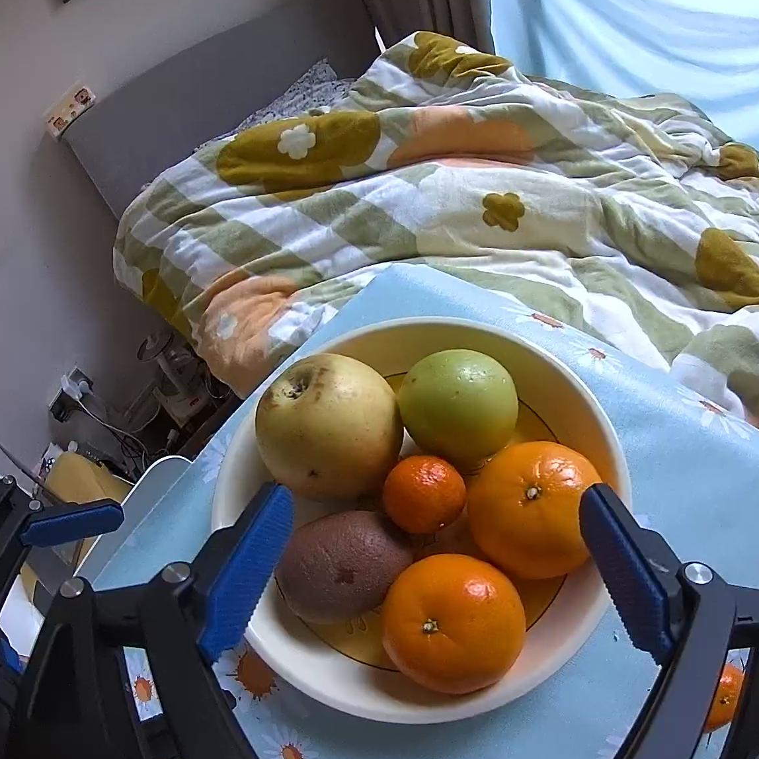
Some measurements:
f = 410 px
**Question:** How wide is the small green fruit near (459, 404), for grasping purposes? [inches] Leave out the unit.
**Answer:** 2.1

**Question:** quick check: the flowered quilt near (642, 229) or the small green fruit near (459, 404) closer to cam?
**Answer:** small green fruit

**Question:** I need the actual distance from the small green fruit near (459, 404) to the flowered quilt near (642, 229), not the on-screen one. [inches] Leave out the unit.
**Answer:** 19.8

